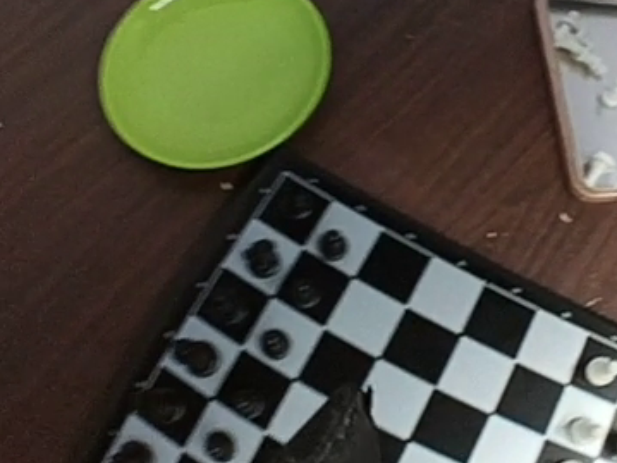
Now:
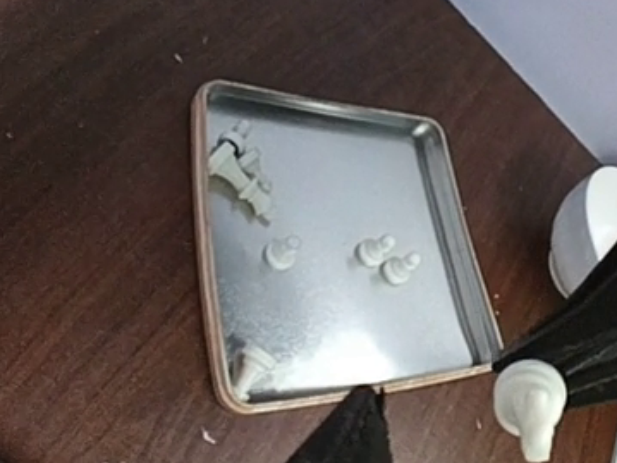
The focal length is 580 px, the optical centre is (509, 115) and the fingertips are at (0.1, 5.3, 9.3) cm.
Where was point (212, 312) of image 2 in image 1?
[567, 133]
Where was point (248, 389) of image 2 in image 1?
[596, 182]
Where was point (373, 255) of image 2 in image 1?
out of view
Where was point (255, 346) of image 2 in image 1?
[600, 152]
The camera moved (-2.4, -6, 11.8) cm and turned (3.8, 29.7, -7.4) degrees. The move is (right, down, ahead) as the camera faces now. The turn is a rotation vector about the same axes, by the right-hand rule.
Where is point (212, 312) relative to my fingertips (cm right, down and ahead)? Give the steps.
Match in image 1: (567, 133)
Lens distortion: too large to triangulate
Depth ≈ 22.5 cm
Right of the camera ≈ -13.3 cm
Down from the camera ≈ 8.8 cm
From the fingertips = (right, down, depth) − fingertips = (-13.3, 8.8, 22.5) − (0.1, 5.3, 9.3) = (-13.4, 3.5, 13.2) cm
Between the fingers? no
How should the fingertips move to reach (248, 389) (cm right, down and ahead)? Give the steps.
Match in image 1: (596, 182)
Lens distortion: too large to triangulate
Depth ≈ 22.0 cm
Right of the camera ≈ -11.6 cm
Down from the camera ≈ 12.2 cm
From the fingertips = (right, down, depth) − fingertips = (-11.6, 12.2, 22.0) − (0.1, 5.3, 9.3) = (-11.7, 6.9, 12.7) cm
Between the fingers? no
